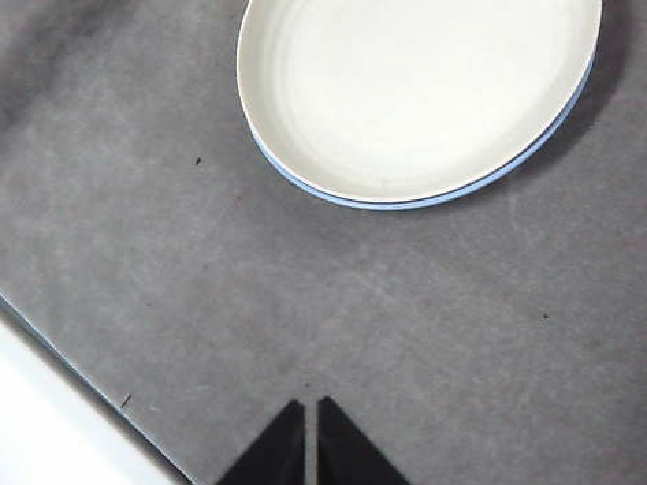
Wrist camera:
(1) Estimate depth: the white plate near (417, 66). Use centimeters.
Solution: ~37.1 centimeters
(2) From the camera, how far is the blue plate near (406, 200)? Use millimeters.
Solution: ~322 millimeters
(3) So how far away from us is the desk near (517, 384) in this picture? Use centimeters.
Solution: ~29.9 centimeters
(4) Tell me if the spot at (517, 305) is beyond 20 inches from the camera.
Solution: No
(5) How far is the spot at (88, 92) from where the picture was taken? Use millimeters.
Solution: ~456 millimeters
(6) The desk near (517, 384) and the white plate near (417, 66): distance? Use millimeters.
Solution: ~191 millimeters
